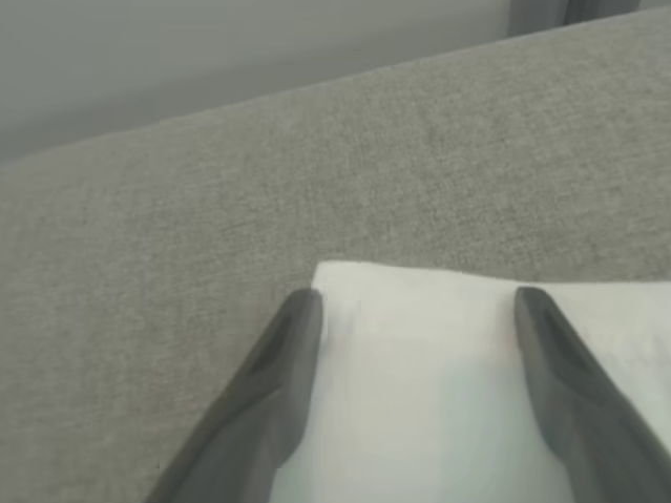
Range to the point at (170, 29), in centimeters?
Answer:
~39.6 cm.
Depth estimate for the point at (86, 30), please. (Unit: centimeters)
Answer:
~38.7 cm.
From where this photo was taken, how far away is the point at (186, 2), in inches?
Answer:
~14.9 in.
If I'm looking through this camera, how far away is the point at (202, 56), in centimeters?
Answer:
~42.0 cm.
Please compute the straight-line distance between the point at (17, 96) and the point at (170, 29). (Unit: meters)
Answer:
~0.130 m.
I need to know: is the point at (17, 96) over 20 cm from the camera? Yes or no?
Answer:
Yes.
